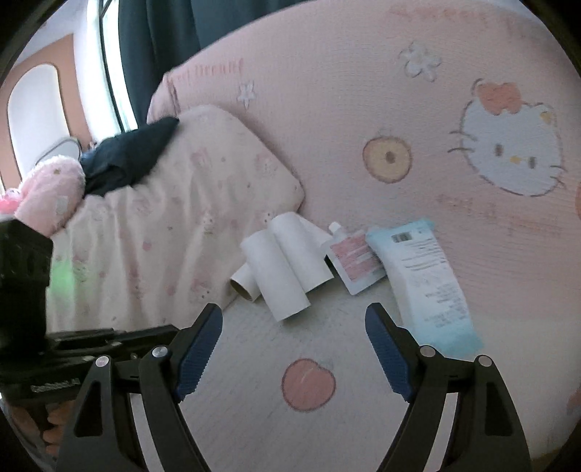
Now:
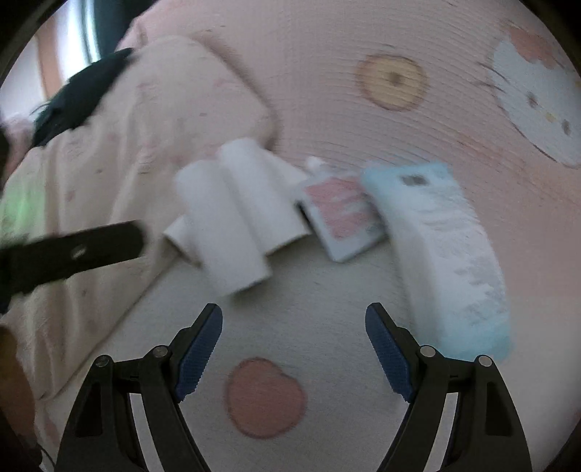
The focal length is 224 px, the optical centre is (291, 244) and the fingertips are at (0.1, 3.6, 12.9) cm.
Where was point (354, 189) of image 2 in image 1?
[363, 245]
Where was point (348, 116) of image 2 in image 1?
[357, 189]
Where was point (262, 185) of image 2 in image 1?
[302, 247]
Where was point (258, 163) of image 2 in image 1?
[298, 231]
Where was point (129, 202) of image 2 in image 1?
[199, 254]
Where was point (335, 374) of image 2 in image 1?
[357, 367]
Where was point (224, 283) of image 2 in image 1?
[279, 312]
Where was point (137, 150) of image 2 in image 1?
[201, 214]
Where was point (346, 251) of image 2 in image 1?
[359, 288]
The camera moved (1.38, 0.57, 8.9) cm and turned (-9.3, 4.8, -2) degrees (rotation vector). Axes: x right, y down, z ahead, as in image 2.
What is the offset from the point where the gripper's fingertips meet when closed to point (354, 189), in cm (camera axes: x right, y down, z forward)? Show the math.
Match in image 1: (363, 245)
Lens distortion: too large to triangulate
Depth by eye ≈ 19.2 cm
Right of the camera ≈ 5.7 cm
Down from the camera ≈ -4.9 cm
From the fingertips = (right, down, depth) - fingertips = (5.7, -4.9, 19.2) - (0.1, 3.6, 12.9) = (5.6, -8.5, 6.3) cm
Is that point where the fingertips would close? no
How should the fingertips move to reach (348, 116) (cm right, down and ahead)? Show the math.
Match in image 1: (357, 189)
Lens distortion: too large to triangulate
Depth by eye ≈ 18.2 cm
Right of the camera ≈ 5.4 cm
Down from the camera ≈ -12.1 cm
From the fingertips = (right, down, depth) - fingertips = (5.4, -12.1, 18.2) - (0.1, 3.6, 12.9) = (5.3, -15.7, 5.3) cm
Is that point where the fingertips would close? no
